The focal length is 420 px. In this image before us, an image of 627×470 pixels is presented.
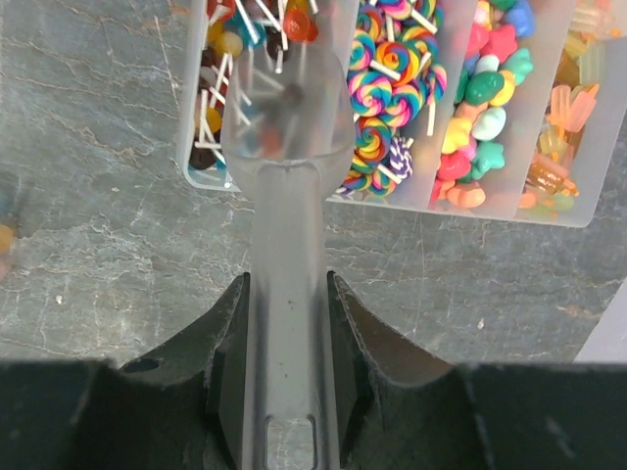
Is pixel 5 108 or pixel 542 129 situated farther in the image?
pixel 542 129

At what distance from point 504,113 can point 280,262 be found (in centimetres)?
21.9

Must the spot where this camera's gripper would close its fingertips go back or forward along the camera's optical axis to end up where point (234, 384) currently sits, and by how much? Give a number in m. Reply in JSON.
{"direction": "back", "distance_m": 0.064}

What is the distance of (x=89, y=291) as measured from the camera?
249 mm

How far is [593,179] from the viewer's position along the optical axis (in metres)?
0.31

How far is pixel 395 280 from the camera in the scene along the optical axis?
0.33 m

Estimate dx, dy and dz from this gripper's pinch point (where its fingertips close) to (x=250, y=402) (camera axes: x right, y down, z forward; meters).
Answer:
(-0.008, 0.025, -0.043)

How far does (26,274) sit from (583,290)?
18.47 inches

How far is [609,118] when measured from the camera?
30.0cm

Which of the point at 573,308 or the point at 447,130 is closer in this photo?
the point at 447,130

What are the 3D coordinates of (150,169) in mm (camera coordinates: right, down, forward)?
(-96, -38, 244)

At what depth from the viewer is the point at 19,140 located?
21.5 cm

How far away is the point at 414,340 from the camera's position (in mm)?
357

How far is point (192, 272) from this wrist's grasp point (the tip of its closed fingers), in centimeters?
14.0

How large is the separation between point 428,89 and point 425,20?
39 millimetres

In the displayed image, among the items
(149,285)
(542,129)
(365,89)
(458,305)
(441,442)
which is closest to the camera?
(441,442)

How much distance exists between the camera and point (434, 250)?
339 mm

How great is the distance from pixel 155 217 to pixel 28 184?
0.07 m

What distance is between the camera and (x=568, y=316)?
0.43 m

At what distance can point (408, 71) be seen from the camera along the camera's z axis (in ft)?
0.79

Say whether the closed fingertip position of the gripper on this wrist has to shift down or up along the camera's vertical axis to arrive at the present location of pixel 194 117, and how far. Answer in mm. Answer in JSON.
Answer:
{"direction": "up", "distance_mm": 74}

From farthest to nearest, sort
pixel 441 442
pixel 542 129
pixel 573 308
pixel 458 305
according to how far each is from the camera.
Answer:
pixel 573 308 > pixel 458 305 > pixel 542 129 > pixel 441 442

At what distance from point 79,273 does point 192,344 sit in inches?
7.67

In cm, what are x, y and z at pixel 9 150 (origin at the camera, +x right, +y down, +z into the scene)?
(-16.0, -4.5, 21.5)

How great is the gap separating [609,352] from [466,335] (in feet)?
0.67

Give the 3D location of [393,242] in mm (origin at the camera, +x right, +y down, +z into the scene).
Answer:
(60, 5, 322)

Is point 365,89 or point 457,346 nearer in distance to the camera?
point 365,89
